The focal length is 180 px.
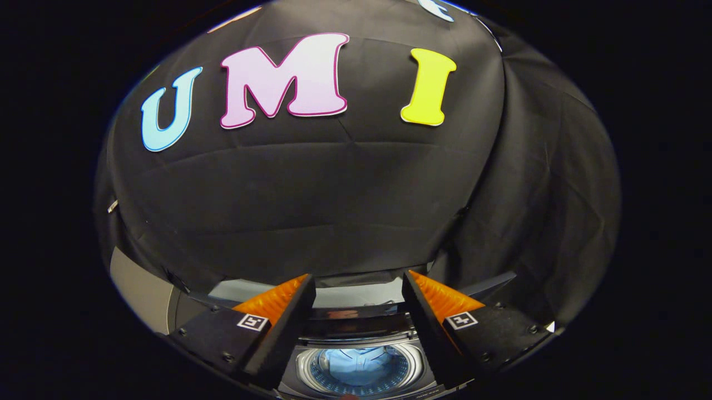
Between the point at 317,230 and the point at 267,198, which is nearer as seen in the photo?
the point at 267,198

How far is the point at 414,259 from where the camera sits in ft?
2.976

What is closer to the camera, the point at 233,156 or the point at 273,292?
the point at 273,292

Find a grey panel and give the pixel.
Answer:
[139,289]

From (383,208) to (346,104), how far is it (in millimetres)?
401

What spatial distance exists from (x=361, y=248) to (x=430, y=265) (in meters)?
0.520

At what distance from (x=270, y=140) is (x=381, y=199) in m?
0.403

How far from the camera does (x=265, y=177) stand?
0.476 meters

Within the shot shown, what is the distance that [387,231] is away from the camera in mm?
712

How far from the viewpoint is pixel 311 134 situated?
1.395 feet

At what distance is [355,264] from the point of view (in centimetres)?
82.8

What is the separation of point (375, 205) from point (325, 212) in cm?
16.8

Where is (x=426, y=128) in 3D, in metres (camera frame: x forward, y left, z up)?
(0.456, -0.193, 0.265)

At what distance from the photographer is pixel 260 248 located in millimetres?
653

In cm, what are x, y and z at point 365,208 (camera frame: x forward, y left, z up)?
(61.4, -1.9, -0.4)

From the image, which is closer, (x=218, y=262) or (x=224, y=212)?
(x=224, y=212)

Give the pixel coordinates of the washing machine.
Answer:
(356, 333)

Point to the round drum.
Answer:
(359, 368)

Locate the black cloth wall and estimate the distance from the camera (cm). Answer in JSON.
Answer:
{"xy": [334, 194], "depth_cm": 55.7}

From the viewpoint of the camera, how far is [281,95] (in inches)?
13.30

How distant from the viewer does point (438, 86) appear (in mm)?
368
